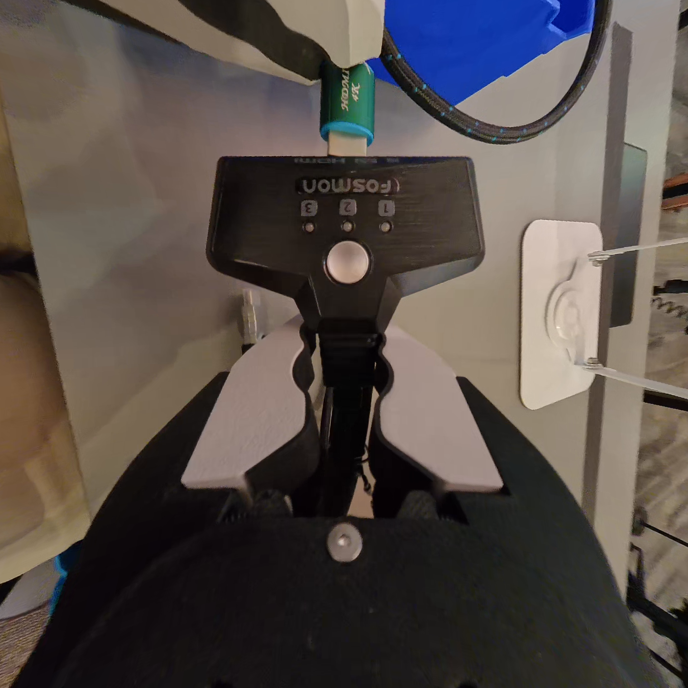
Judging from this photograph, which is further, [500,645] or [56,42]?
[56,42]

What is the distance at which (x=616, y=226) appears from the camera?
0.411 metres

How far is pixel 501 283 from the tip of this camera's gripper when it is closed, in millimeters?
253

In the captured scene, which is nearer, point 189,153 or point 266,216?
point 266,216

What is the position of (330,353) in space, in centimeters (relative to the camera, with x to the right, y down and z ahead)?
(-0.5, 0.4, 11.0)

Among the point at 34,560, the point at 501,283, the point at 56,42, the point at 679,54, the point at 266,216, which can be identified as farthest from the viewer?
the point at 679,54

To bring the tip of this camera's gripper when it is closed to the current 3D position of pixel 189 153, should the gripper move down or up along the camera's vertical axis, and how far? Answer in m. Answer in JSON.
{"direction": "up", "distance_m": 0.107}

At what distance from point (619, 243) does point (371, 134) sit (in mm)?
508

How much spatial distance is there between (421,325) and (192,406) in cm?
22.9

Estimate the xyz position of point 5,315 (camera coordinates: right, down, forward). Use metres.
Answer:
(-0.226, -0.019, 0.192)

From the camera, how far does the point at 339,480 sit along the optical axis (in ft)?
0.381

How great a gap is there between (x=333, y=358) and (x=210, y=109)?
0.610 ft

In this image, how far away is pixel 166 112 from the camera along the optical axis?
0.171m

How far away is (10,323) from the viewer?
191 millimetres

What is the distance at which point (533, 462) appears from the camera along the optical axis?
67 mm

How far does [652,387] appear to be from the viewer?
0.301 m

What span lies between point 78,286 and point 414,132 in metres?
0.271

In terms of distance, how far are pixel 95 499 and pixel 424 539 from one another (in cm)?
21.7

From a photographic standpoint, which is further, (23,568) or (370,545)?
(23,568)

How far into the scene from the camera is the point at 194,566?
46 millimetres

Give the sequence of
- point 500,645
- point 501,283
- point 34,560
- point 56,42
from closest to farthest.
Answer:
point 500,645, point 56,42, point 34,560, point 501,283

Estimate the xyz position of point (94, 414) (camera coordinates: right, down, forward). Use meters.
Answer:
(-0.148, 0.042, 0.172)

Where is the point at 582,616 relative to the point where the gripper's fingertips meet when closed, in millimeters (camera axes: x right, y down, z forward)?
(36, 52, -99)

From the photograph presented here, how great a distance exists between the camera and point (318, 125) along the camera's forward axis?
21.1 centimetres

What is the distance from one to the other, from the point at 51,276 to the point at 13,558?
193mm

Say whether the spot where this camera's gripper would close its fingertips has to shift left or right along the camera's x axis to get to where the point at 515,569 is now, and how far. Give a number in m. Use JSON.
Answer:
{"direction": "right", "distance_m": 0.027}

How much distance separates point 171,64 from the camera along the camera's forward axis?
0.170 m
